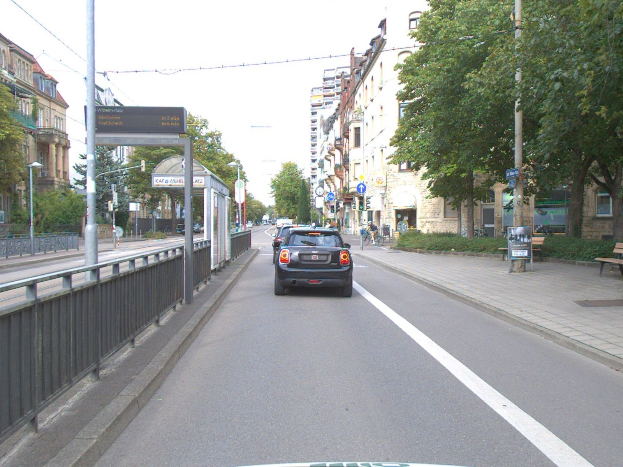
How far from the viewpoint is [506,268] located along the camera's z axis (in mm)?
18838

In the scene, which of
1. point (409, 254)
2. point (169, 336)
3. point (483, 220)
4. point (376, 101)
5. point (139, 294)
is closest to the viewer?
point (139, 294)

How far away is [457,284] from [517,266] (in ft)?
11.2

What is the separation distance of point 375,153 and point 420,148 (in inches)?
1025

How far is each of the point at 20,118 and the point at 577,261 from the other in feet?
156

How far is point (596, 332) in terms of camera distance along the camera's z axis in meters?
8.44

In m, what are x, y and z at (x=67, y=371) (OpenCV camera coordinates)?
(-1.81, 0.97, 4.71)

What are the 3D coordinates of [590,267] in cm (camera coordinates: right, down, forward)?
(799, 94, 1782)

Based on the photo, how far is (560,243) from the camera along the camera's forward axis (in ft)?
71.1

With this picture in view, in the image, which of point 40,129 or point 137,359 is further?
point 40,129

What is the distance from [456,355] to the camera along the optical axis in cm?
762

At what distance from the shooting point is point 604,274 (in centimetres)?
1588

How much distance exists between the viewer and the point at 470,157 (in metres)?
27.8

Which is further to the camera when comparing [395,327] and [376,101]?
[376,101]

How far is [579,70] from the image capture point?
37.3 ft

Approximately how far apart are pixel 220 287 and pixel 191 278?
9.95 feet

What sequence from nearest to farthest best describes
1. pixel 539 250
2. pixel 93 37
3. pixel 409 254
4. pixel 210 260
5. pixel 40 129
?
1. pixel 93 37
2. pixel 210 260
3. pixel 539 250
4. pixel 409 254
5. pixel 40 129

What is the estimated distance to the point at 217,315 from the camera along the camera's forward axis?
34.4 feet

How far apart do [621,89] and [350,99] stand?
62649 millimetres

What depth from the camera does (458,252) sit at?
26274 mm

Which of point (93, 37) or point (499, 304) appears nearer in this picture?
point (93, 37)

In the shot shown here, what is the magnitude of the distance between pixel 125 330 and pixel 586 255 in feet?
55.1

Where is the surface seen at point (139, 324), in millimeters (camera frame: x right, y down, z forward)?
(-1948, 982, 7191)
